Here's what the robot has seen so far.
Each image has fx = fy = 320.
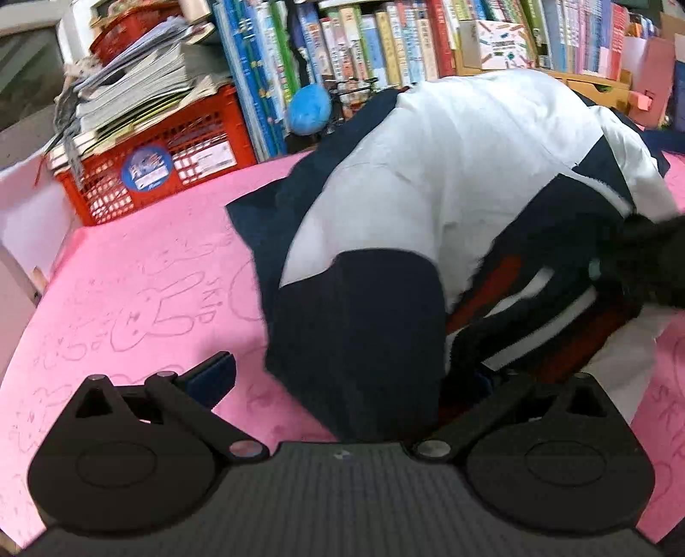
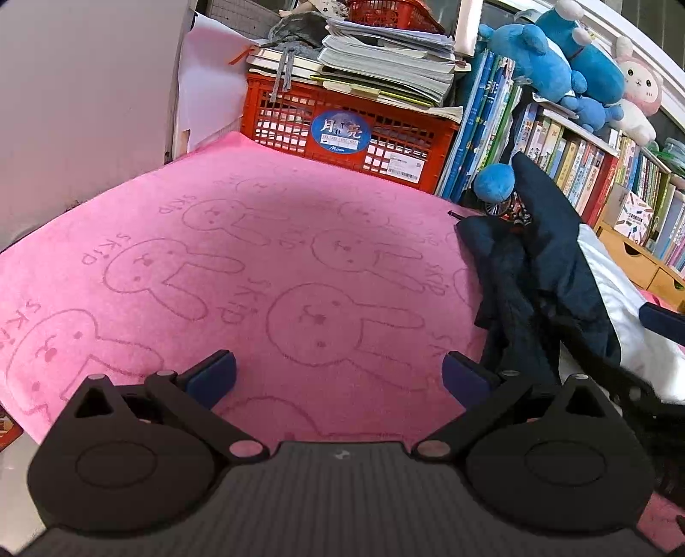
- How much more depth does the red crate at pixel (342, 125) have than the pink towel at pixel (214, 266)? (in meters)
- 0.281 metres
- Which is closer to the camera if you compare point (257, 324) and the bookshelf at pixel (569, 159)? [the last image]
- point (257, 324)
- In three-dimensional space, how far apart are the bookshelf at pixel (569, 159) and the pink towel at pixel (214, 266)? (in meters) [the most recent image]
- 0.648 metres
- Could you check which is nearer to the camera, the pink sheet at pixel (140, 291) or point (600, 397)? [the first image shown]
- point (600, 397)
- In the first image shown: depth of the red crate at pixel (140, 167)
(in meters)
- 0.425 metres
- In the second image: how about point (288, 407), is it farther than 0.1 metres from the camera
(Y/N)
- Y
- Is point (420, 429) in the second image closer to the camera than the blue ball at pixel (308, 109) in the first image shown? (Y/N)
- Y
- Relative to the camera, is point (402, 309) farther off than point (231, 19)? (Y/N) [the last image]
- N
